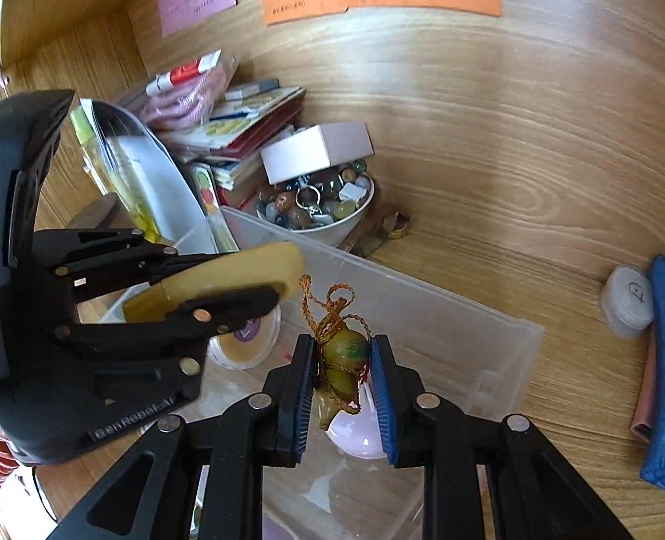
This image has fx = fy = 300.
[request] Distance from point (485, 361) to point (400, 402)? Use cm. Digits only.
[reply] 12.7
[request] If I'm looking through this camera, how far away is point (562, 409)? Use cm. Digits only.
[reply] 15.0
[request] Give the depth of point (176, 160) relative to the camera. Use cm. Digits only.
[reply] 23.4
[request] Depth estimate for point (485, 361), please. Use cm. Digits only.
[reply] 17.0
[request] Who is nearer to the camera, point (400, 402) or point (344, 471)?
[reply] point (400, 402)
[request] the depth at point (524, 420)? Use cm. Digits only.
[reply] 6.0
